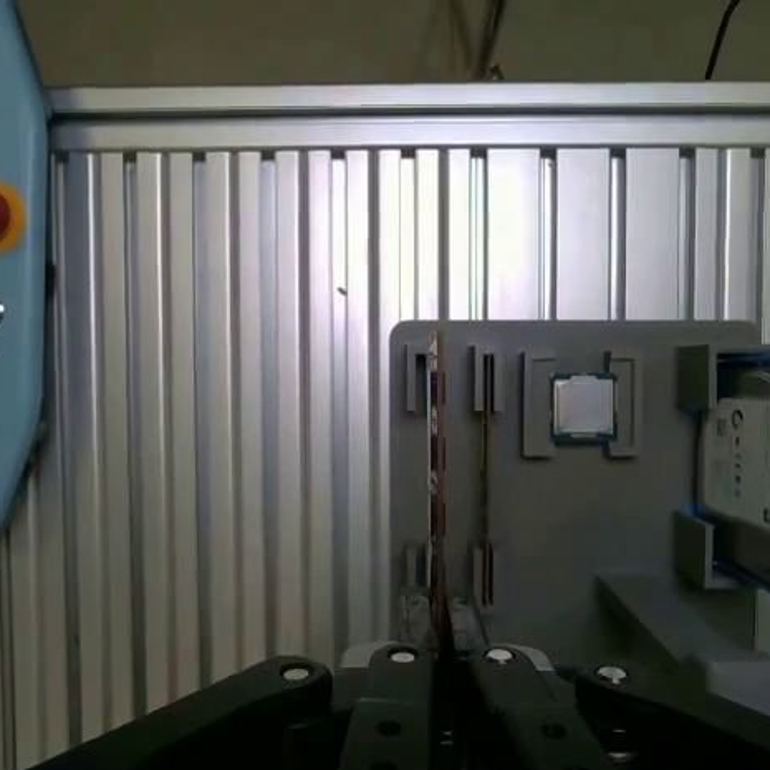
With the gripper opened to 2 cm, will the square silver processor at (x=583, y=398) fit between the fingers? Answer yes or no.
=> No
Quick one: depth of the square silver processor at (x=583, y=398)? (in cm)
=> ~35.6 cm
